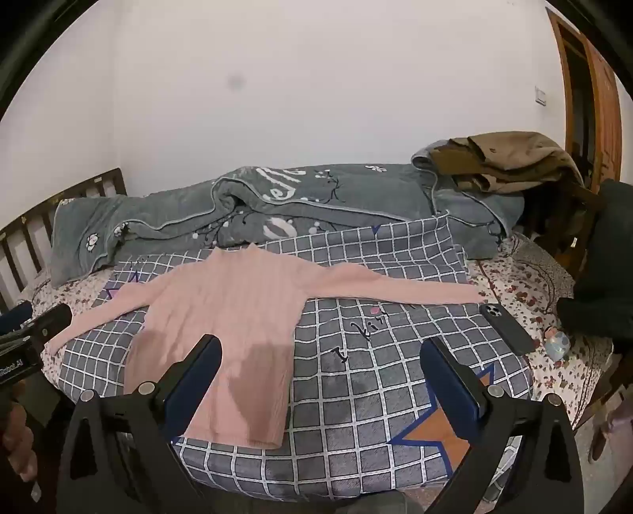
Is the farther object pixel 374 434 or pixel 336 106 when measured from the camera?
pixel 336 106

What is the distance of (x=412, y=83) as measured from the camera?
743 mm

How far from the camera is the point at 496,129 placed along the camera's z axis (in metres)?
0.789

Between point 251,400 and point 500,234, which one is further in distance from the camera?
point 500,234

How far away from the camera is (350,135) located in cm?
88.0

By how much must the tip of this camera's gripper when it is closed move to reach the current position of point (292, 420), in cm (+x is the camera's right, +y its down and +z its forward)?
(-4.0, 16.4, 15.1)

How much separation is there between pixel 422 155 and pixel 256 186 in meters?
0.505

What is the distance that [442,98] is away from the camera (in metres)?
0.762

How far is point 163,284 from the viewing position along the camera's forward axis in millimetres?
530

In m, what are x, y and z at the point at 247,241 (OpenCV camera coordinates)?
(-0.213, -0.080, 0.683)

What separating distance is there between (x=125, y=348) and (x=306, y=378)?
0.375 metres

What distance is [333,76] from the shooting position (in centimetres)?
75.8

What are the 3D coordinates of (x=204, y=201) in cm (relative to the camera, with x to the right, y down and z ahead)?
(-37.3, -21.7, 69.8)

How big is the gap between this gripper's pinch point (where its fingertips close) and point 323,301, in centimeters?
35.8

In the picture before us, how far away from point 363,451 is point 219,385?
8.81 inches

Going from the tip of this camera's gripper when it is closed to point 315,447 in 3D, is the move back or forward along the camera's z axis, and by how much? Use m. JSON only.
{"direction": "forward", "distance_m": 0.123}

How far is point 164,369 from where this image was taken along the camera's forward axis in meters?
0.324

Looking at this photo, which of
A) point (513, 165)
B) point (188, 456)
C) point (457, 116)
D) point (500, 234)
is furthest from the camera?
point (457, 116)

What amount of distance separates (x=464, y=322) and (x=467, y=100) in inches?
39.42

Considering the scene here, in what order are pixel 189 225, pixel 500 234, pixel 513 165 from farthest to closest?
pixel 189 225, pixel 500 234, pixel 513 165

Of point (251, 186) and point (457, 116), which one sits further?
point (457, 116)

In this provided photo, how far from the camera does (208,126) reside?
87.4cm

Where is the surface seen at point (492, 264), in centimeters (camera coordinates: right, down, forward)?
(50.1, -1.5, 58.8)

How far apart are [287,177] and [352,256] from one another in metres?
0.364

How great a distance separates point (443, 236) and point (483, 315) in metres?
0.255

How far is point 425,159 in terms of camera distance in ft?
2.038

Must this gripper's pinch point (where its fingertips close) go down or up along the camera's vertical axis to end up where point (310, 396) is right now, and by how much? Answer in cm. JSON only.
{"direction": "down", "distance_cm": 13.8}
